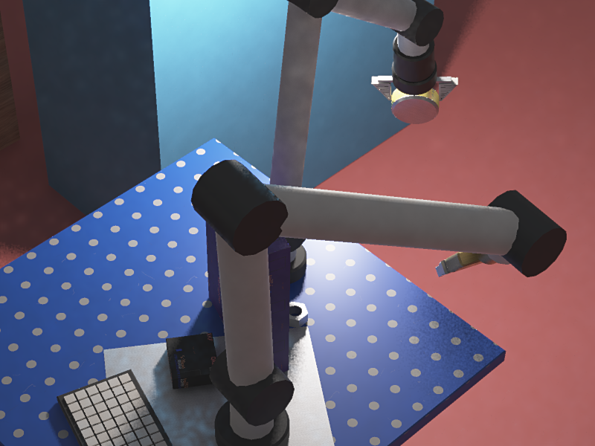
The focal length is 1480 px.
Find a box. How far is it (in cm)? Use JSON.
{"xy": [190, 360], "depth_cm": 242.8}
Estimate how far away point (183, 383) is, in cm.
241.2
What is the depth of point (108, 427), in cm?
234.1
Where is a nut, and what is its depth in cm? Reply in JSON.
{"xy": [299, 311], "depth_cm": 253.2}
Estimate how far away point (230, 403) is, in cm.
225.3
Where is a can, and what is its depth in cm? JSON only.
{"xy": [415, 106], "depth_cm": 263.2}
